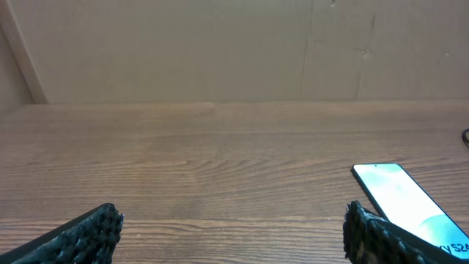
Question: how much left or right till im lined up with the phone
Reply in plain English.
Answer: The arm's lateral step to align the jaws with the phone is 22.0 cm to the right.

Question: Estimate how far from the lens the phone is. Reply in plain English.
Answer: The phone has a depth from the camera of 30.2 cm.

